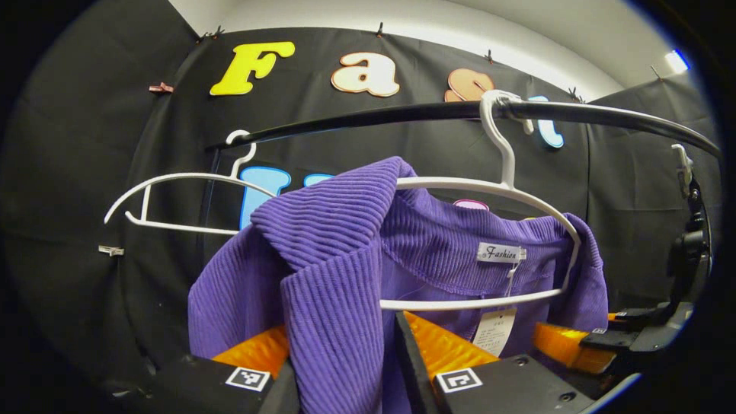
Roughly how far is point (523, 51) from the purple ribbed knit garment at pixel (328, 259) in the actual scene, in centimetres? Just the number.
204.9
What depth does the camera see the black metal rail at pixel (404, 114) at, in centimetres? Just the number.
20.6
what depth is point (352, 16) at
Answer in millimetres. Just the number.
1094
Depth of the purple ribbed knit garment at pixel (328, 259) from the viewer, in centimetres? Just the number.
9.1
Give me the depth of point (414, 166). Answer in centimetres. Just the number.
70.9
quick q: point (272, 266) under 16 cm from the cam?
Yes
